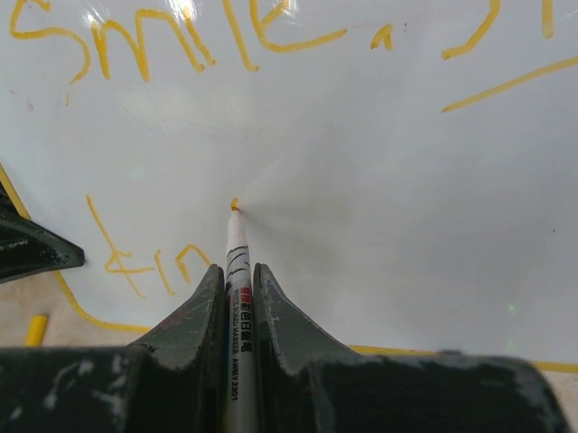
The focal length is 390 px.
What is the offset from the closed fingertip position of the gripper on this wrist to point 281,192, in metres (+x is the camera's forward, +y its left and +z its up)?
(0.042, -0.013, 0.033)

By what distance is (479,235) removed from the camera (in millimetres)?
184

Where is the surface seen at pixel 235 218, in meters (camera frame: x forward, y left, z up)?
(0.191, 0.027, -0.001)

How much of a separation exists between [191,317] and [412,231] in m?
0.129

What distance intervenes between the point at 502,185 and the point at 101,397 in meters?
0.175

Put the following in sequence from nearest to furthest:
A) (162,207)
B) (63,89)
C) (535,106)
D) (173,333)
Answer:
(173,333) → (535,106) → (63,89) → (162,207)

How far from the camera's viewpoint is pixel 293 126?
0.170m

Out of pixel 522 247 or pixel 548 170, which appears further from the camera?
pixel 522 247

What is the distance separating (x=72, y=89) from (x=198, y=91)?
0.065 m

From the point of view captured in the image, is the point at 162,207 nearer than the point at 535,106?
No

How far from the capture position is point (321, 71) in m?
0.156

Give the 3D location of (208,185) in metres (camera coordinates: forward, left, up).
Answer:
(0.195, 0.041, 0.016)

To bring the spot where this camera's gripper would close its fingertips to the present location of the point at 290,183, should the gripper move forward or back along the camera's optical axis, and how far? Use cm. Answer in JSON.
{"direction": "forward", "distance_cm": 3.8}

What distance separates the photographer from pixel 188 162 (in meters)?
0.190

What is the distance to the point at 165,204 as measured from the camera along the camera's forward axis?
0.678ft

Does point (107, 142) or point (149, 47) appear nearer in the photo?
point (149, 47)

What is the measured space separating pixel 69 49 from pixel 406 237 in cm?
17.8

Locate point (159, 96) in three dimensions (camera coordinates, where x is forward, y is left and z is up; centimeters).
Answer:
(17.3, 5.9, 5.4)

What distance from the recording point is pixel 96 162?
200mm

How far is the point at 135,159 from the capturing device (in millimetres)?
194

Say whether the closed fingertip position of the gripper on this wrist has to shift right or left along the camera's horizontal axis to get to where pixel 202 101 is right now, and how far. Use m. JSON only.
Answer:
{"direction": "left", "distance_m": 0.021}

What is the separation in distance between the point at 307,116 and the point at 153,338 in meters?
0.118

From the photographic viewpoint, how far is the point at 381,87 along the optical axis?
0.509ft

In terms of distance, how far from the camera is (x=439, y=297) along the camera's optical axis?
8.16 inches

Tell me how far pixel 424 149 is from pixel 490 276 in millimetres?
75

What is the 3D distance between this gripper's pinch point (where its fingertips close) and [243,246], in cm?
1.3

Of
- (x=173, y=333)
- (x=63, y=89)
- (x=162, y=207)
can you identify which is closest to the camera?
(x=173, y=333)
